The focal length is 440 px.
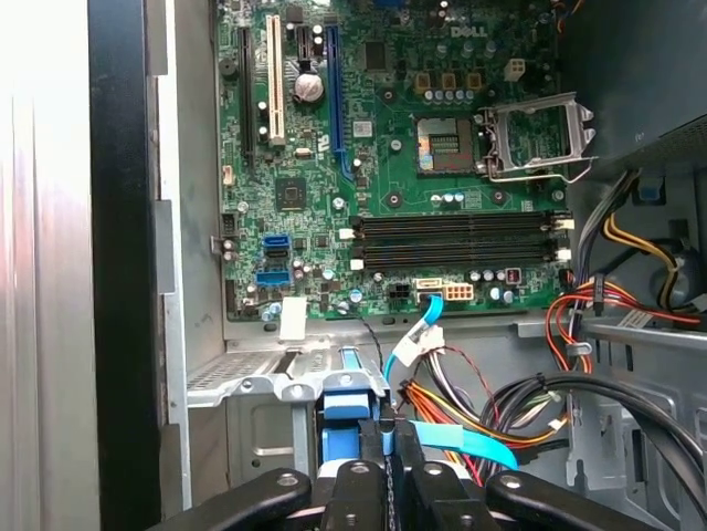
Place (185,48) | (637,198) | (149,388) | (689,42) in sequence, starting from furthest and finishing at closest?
1. (637,198)
2. (185,48)
3. (689,42)
4. (149,388)

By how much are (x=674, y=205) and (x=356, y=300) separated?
0.830ft

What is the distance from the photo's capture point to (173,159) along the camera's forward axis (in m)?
0.155

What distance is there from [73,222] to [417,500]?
31.4 centimetres

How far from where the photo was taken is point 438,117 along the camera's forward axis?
31.1 centimetres

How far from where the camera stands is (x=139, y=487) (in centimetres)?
14.0

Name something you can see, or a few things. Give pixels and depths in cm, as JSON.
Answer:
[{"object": "empty processor socket", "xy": [445, 145], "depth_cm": 31.0}]

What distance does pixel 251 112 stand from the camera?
298mm

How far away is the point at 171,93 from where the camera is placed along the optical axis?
6.11 inches

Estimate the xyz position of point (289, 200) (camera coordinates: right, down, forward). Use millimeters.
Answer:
(-44, -49, 302)

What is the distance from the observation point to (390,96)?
1.019 feet

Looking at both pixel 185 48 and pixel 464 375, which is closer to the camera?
pixel 185 48

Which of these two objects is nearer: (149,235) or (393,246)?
(149,235)

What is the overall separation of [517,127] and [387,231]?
12.2 cm

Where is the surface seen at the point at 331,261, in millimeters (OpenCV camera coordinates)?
(-15, -7, 302)

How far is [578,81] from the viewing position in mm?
300

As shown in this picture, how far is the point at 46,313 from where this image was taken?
1.015ft

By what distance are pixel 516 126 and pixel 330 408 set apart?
0.824 feet
